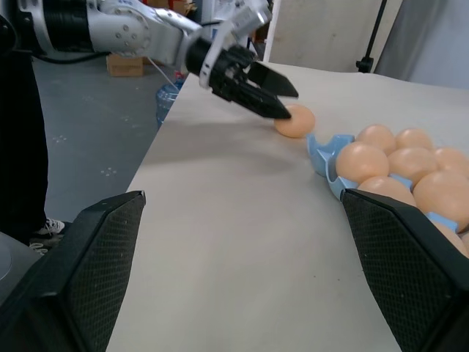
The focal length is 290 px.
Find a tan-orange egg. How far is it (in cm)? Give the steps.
Location: (360, 161)
Edge pixels: (339, 155), (388, 172)
Size in the image = √((388 - 339)² + (172 - 155)²) = 52 px
Actual size ≈ 4.3 cm
Depth = focal length · actual size / size in the image = 290 · 4.3 / 52 = 24.0 cm
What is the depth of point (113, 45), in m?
0.303
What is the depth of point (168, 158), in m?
0.298
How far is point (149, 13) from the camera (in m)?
0.303
